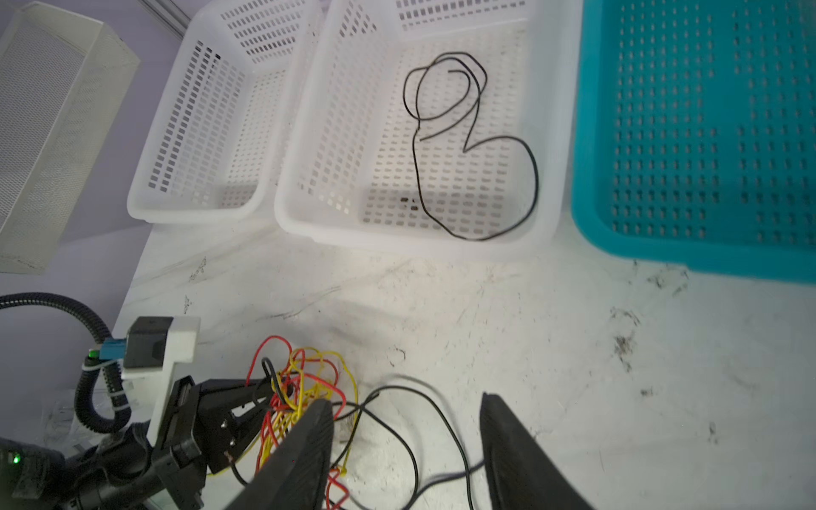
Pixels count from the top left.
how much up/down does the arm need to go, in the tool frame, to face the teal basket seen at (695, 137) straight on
0.053 m up
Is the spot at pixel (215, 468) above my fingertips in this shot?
no
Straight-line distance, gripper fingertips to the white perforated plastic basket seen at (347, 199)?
0.300 m
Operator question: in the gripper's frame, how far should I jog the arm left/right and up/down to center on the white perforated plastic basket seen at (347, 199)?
0.067 m to the left / 0.026 m down
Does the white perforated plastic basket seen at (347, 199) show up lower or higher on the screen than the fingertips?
higher
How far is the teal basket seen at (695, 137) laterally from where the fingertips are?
0.275 m to the right
